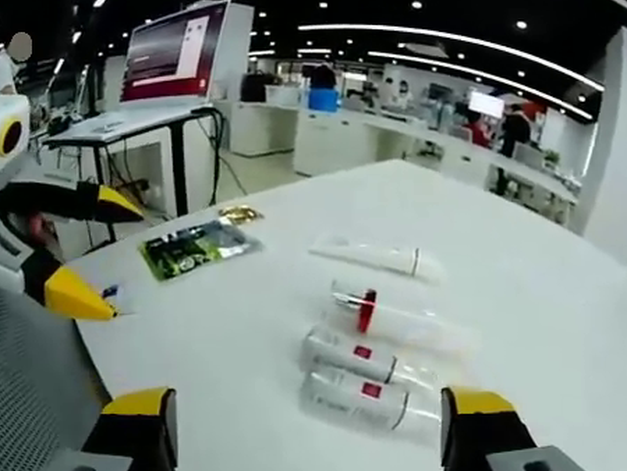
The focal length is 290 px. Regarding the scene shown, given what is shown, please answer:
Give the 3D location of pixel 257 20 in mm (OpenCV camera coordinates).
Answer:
(-1058, -4255, 4559)

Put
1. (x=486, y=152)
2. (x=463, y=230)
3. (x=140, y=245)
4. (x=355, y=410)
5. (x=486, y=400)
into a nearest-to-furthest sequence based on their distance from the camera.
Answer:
1. (x=486, y=400)
2. (x=355, y=410)
3. (x=140, y=245)
4. (x=463, y=230)
5. (x=486, y=152)

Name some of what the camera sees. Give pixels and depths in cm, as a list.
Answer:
- tube (372,258): 41.6 cm
- red-banded jar (390,317): 28.5 cm
- monitor (172,53): 51.8 cm

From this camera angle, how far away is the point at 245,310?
30.4 centimetres

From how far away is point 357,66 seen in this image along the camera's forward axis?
16.619 feet

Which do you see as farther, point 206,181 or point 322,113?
point 322,113

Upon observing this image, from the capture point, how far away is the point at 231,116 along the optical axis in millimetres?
3597

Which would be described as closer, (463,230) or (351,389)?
(351,389)

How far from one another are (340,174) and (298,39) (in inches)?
223.36

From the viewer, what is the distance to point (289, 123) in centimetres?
385.6

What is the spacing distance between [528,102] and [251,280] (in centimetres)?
614.6

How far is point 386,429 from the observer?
0.638 feet

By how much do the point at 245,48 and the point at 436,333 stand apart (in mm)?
5081

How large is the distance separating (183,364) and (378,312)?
0.636 ft

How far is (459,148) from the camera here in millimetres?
2145

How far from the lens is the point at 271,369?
24.0 cm

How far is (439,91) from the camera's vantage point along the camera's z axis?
4806mm

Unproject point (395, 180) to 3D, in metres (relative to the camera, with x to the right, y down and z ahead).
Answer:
(0.242, -0.167, 0.846)
